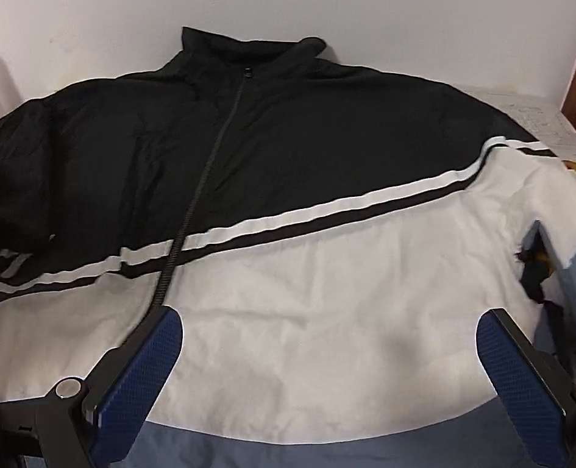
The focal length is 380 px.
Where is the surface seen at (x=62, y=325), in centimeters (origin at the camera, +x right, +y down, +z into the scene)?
(-16.7, 7.0, 23.7)

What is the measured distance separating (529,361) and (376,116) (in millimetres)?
388

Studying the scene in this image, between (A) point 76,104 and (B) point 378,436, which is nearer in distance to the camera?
(B) point 378,436

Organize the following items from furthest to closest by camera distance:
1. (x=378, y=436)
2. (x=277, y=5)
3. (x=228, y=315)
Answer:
(x=277, y=5), (x=228, y=315), (x=378, y=436)

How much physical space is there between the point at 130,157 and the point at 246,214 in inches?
6.43

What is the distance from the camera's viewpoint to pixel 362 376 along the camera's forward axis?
8.92 inches

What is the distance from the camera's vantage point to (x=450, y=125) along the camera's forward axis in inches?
15.31

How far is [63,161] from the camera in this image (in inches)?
15.40

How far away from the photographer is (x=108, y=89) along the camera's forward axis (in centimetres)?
46.8

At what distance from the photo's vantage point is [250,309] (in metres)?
0.269

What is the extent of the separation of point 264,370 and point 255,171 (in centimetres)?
20.6

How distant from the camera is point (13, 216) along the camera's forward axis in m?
0.314

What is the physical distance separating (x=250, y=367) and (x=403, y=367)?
9.8cm

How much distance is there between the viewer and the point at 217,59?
48.6 cm

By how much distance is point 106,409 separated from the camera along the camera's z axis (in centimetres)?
6.9

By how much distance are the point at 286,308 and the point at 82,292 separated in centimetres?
15.8

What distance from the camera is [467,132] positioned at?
378 millimetres

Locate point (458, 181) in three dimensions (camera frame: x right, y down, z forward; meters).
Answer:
(0.167, -0.050, 0.343)

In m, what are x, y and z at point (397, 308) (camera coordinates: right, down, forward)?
(0.077, 0.054, 0.260)

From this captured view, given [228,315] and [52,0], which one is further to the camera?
[52,0]

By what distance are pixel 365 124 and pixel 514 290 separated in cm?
25.3

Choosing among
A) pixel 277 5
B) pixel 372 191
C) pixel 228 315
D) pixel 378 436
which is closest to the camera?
pixel 378 436
